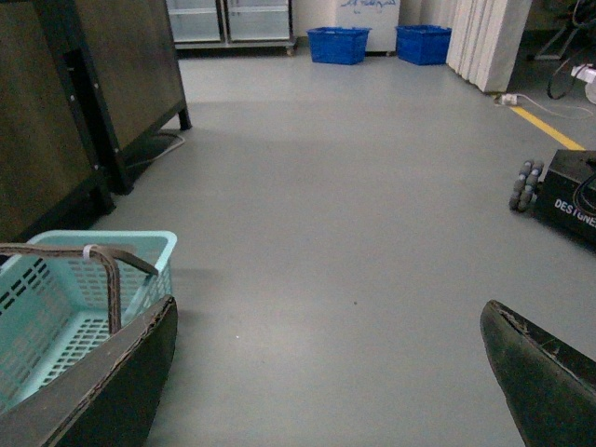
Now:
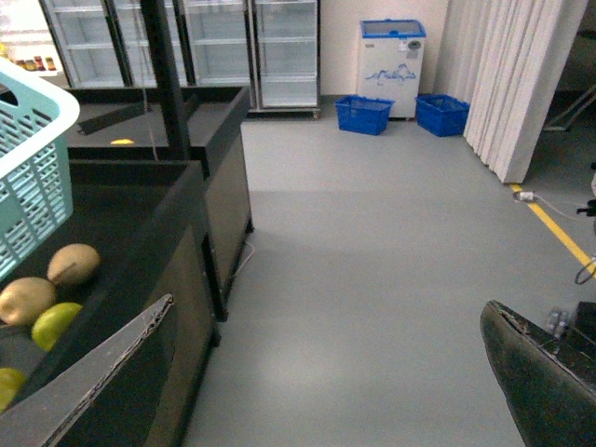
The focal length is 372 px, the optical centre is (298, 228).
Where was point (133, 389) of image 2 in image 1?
on the gripper
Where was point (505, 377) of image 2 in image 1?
on the gripper
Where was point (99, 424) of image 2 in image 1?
on the gripper
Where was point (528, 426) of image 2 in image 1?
on the gripper
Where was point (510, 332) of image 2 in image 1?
on the gripper
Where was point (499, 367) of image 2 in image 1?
on the gripper
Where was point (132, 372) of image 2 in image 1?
on the gripper
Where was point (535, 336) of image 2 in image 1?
on the gripper
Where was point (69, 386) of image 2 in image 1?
on the gripper
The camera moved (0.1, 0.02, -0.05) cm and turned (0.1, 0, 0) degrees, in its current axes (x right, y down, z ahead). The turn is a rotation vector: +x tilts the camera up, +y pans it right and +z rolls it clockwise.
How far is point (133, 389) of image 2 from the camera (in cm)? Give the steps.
Same point in image 1: it moves with the camera, so can't triangulate
Depth ≈ 7.7 cm
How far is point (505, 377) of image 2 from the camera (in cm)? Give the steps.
Same point in image 1: it moves with the camera, so can't triangulate
Depth ≈ 8.8 cm
